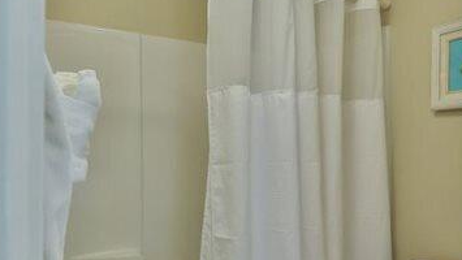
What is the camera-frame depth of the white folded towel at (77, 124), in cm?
72.9
